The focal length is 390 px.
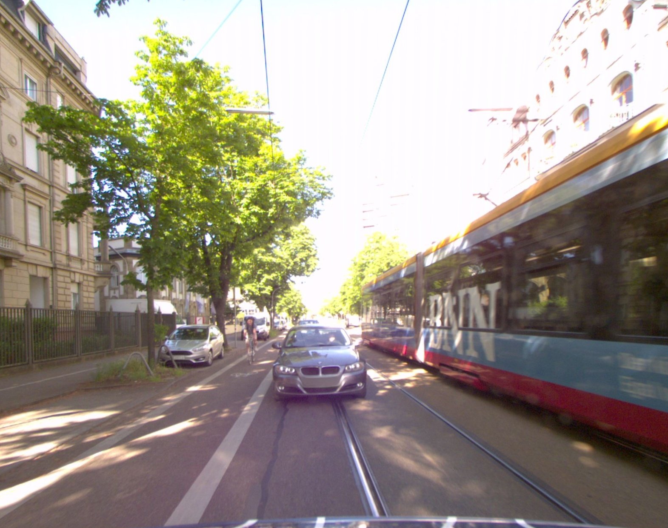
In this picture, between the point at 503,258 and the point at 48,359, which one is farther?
the point at 48,359

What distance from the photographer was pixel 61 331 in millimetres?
12995

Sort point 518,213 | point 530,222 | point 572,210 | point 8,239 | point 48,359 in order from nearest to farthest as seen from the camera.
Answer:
point 572,210, point 530,222, point 518,213, point 48,359, point 8,239

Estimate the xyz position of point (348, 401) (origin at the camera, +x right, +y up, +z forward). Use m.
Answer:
(0.28, -2.49, 6.73)

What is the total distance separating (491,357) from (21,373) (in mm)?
12614

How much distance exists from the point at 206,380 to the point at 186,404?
3.40 metres

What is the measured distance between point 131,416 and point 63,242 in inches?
805

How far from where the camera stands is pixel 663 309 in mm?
3429

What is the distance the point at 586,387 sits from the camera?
4.01 metres

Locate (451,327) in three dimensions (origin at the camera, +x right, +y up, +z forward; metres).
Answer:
(2.42, -1.33, 7.90)

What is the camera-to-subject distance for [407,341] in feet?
37.1

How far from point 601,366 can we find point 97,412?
323 inches

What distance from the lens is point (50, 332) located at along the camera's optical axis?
492 inches

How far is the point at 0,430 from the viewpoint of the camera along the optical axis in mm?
5822

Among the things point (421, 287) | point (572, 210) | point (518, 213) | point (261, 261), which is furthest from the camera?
point (261, 261)

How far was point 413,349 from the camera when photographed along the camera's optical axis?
1069 centimetres

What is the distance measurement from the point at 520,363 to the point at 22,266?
2315 cm

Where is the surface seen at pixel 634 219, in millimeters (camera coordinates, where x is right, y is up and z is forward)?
(2740, 374, 3723)

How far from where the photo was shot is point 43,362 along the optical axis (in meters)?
12.0

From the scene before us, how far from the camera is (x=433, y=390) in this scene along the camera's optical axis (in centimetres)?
825

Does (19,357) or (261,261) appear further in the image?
(261,261)

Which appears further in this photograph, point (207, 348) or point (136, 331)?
point (136, 331)

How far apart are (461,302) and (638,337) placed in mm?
3789
